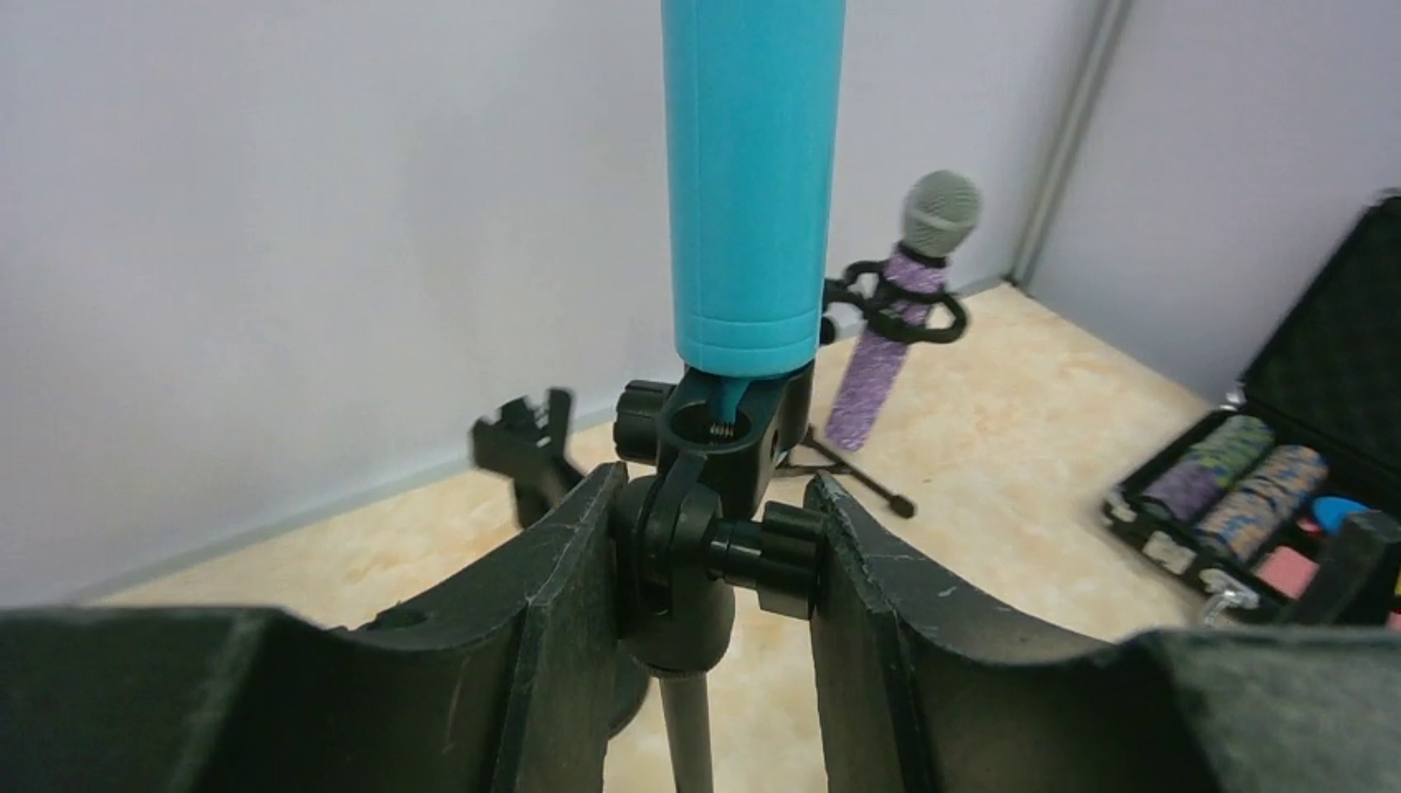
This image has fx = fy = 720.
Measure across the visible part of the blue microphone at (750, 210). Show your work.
True size ≈ 2.8 cm
Edge pixels: (671, 210), (828, 210)
Apparent size = 828 - 671 = 157 px
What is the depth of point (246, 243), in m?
0.457
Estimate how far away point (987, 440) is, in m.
0.666
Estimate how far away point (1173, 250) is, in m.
0.772
